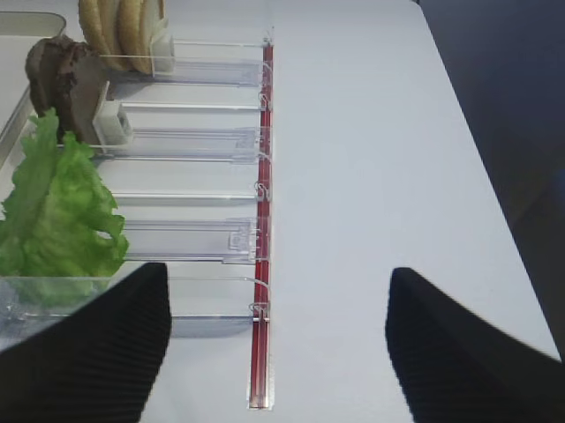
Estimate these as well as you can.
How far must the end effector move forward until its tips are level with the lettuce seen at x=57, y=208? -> 13.9cm from the fingertips.
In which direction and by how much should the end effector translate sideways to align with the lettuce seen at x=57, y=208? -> It comes to 13.6cm left.
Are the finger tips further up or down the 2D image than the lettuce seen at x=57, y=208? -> In the 2D image, the finger tips appear further down.
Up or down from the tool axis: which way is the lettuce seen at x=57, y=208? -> Shift down.
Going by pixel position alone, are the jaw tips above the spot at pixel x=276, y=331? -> Yes.
